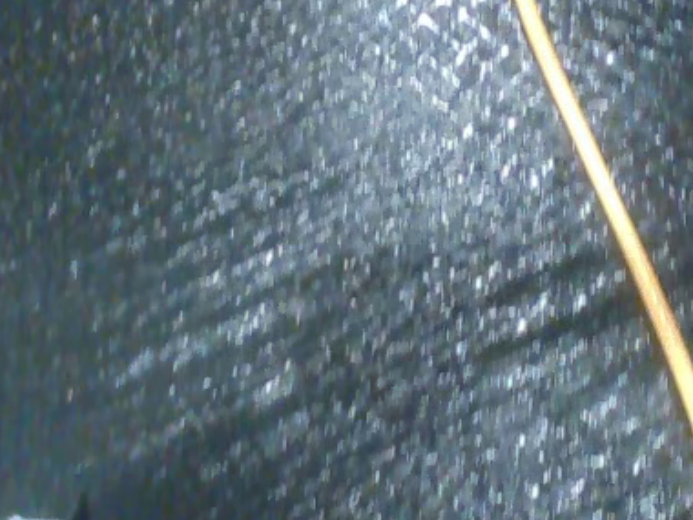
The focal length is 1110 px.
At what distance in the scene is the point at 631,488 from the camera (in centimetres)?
33.3

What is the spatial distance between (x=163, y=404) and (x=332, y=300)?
61 mm

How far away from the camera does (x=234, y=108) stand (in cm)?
35.7

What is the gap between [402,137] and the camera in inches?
13.83

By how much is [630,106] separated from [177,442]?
0.175 meters

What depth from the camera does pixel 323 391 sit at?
343 millimetres

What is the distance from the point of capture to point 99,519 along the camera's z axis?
13.56 inches

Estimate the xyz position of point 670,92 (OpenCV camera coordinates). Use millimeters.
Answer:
(102, -53, 346)

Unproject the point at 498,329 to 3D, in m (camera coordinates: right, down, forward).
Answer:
(0.047, 0.021, 0.341)

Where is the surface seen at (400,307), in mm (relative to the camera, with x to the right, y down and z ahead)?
(17, 15, 345)

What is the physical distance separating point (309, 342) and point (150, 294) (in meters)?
0.052

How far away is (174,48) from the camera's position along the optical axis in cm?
36.0

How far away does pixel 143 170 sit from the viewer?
0.356 meters

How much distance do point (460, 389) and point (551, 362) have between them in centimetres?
2.9

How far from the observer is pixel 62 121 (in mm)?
360

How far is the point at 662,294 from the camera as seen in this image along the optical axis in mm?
339

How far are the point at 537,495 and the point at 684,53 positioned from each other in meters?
0.146

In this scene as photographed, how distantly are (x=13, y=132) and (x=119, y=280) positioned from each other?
0.192 ft
